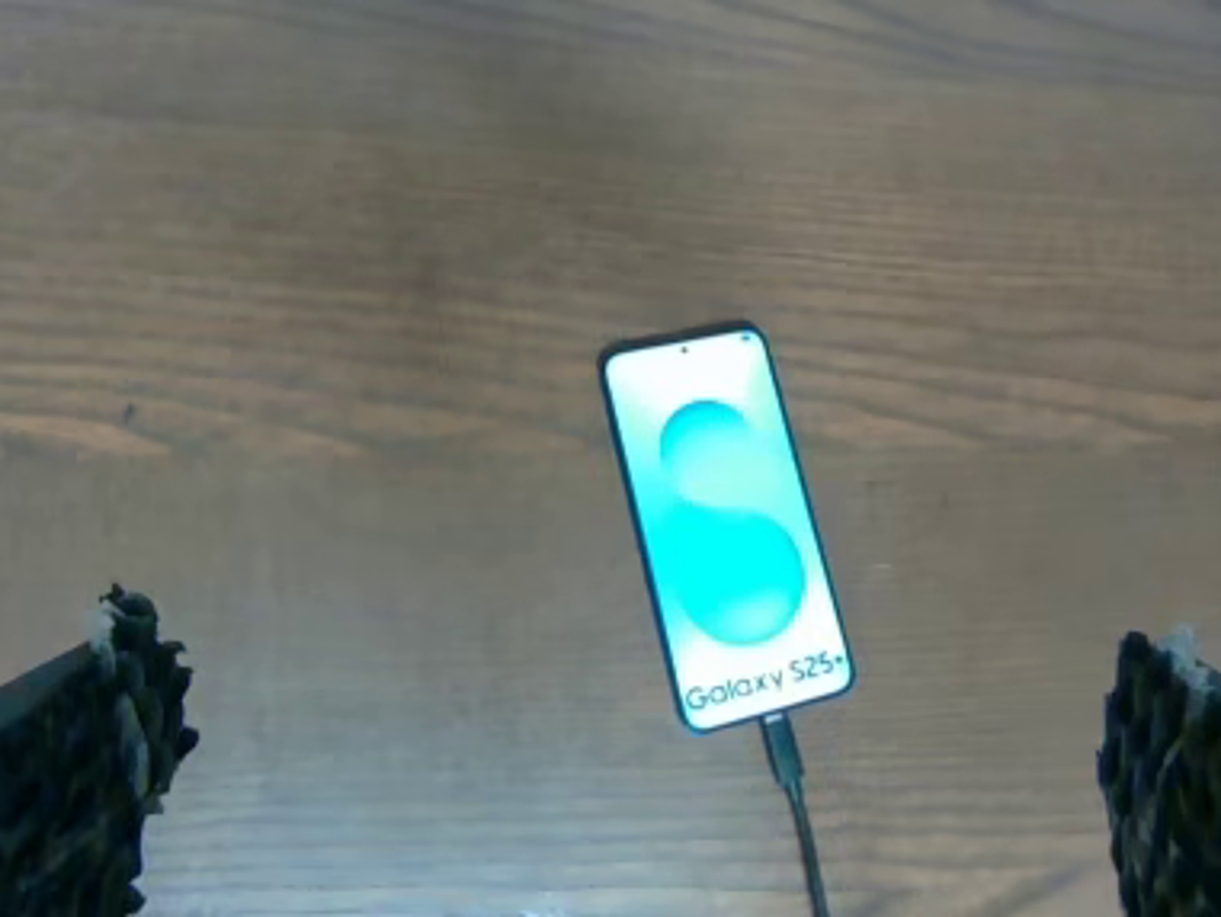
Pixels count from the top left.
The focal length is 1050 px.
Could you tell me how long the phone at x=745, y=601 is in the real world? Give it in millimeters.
Approximately 159 mm.
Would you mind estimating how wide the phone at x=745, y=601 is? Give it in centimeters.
It's about 7.5 cm across.
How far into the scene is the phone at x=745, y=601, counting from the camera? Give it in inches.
Somewhere near 16.6 in.
